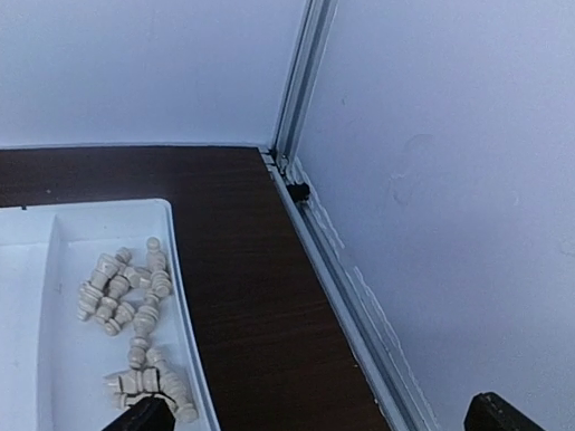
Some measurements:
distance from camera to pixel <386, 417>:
10.0 inches
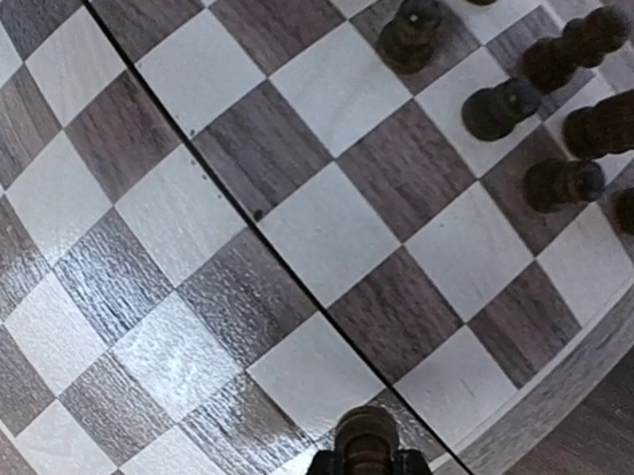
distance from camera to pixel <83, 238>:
4.9 inches
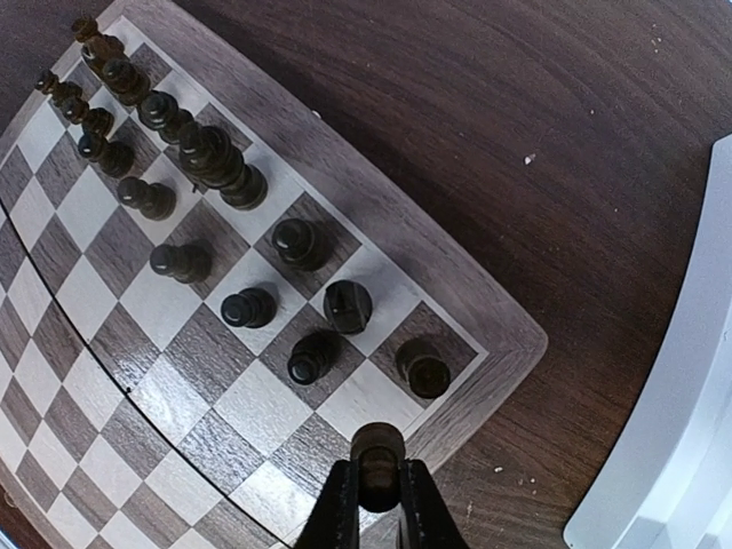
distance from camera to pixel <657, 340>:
6.7 inches
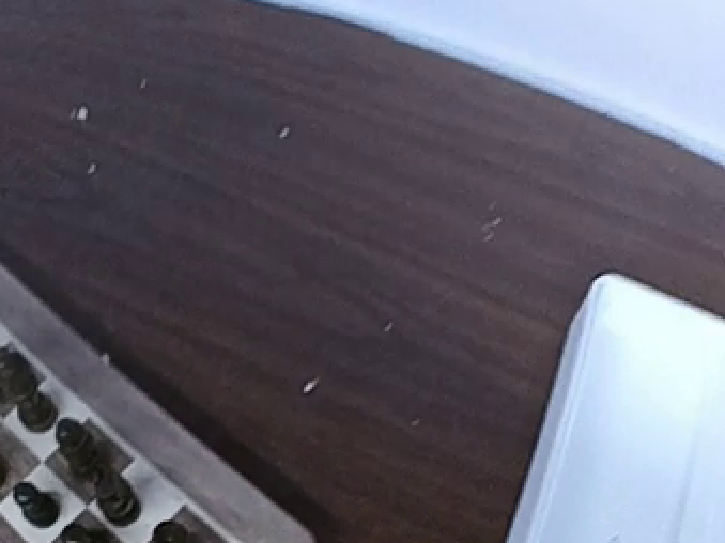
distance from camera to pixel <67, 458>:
10.6 inches
